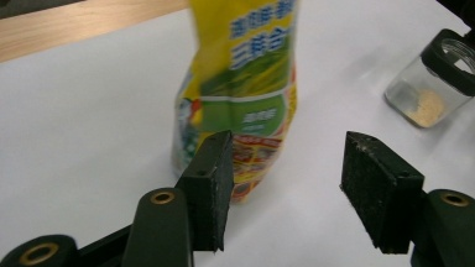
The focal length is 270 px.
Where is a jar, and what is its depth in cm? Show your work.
Location: (443, 79)
Endpoints: (416, 58), (462, 103)
Apparent size = √((462 − 416)² + (103 − 58)²) = 64 px
Actual size ≈ 6.8 cm
Depth = focal length × actual size ÷ apparent size = 270 × 6.8 ÷ 64 = 28.7 cm
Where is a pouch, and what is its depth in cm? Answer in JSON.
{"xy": [244, 93], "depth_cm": 13.4}
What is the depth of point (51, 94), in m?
0.23
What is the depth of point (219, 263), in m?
0.20
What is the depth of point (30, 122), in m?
0.21
